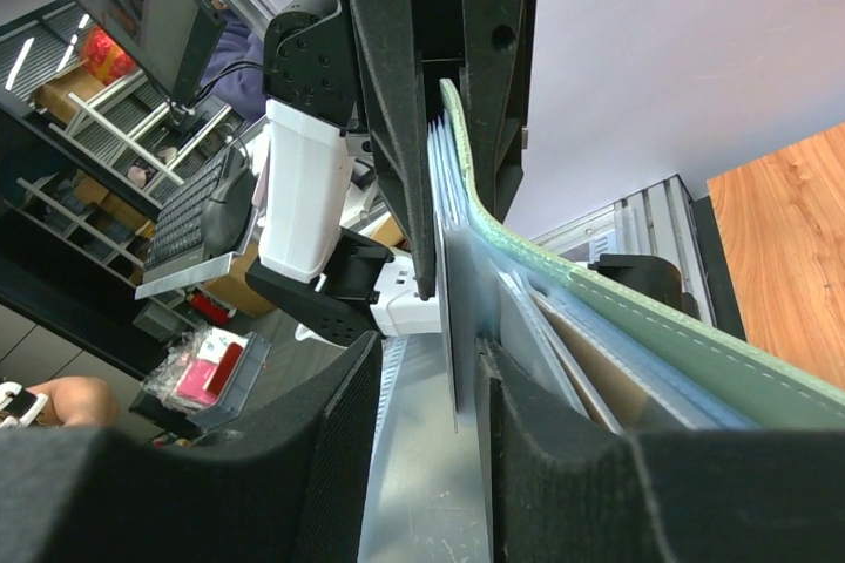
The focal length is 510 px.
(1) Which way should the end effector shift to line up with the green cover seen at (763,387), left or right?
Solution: right
